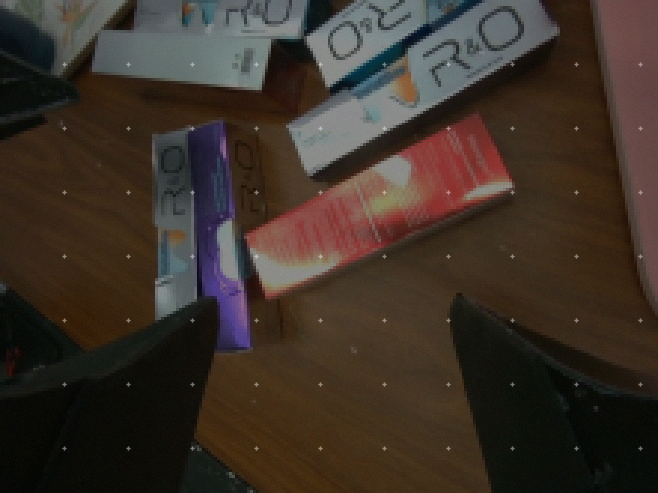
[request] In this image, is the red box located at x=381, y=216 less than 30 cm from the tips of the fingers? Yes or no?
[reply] yes
